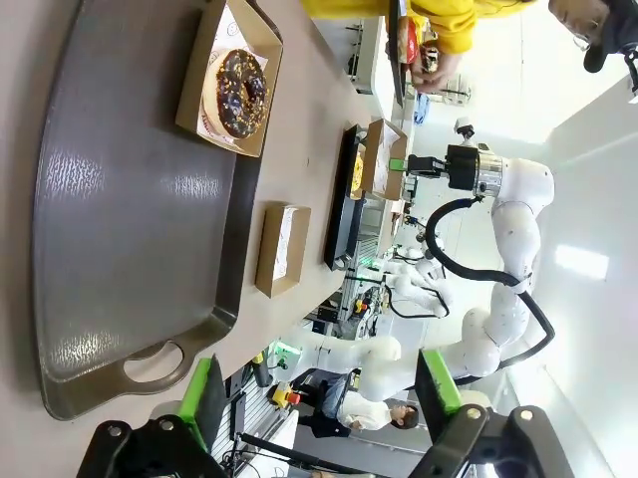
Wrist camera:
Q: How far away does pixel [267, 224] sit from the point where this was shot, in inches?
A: Approximately 21.1 in
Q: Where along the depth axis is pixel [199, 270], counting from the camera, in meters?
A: Approximately 0.390 m
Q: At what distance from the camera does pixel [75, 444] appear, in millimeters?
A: Approximately 230 mm
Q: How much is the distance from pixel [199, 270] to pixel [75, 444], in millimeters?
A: Approximately 231 mm
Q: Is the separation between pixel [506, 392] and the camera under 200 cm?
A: No
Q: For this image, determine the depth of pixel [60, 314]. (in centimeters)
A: Approximately 21.3 cm
